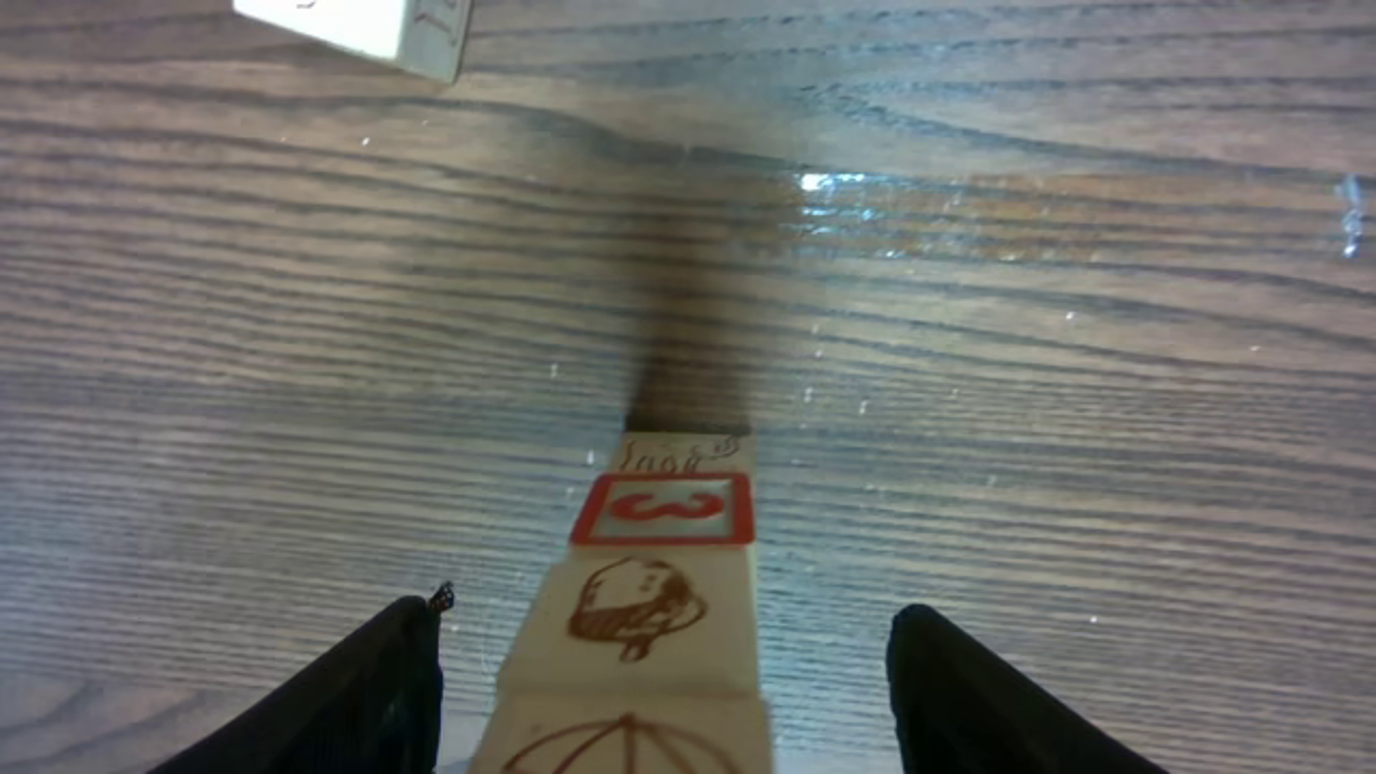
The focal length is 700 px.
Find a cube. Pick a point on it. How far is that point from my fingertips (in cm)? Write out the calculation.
Where the fingertips would meet: at (680, 640), depth ≈ 9.5 cm
Cube: at (637, 626), depth ≈ 8.9 cm
Ahead = object depth − fingertip depth = 8.9 − 9.5 = -0.6 cm
Right of the fingertips ≈ -0.5 cm
Down from the fingertips ≈ -0.4 cm
Straight-line distance = √(ahead² + right² + down²) = √((-0.6)² + (-0.5)² + (-0.4)²) = 0.9 cm
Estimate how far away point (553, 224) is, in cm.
15.6
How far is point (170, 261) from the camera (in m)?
0.16
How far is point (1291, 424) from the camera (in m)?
0.16
